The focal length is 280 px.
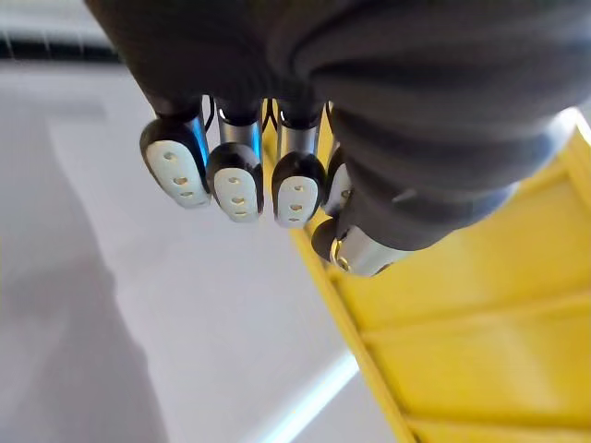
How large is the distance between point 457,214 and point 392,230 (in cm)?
1.7

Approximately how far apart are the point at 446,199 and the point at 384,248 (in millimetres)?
29

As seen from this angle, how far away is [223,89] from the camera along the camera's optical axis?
0.250ft

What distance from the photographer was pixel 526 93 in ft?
0.15

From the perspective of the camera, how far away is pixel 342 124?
6.1cm

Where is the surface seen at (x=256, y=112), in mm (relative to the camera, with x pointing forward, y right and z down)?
(121, -20, -52)

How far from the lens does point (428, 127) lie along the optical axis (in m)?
0.05

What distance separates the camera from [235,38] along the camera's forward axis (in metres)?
0.06

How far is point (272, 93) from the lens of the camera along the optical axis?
74 millimetres

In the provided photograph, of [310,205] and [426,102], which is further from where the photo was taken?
[310,205]

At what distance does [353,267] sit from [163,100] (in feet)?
0.28

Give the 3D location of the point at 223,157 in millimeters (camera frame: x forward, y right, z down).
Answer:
(108, -30, -29)

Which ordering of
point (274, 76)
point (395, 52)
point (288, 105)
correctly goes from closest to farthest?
1. point (395, 52)
2. point (274, 76)
3. point (288, 105)

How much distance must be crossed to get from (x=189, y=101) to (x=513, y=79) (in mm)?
92

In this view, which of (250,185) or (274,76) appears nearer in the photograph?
(274,76)

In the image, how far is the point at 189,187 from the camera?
0.12m

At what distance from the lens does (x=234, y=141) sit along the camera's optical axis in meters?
0.12

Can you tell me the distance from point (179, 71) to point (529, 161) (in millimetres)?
82

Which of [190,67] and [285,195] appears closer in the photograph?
[190,67]

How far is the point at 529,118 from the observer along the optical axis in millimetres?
47

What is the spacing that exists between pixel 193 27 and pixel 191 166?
0.195 ft

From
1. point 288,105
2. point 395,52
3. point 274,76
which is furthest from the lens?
point 288,105

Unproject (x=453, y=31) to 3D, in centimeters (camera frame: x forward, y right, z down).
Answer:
(4.4, 2.5, -3.2)
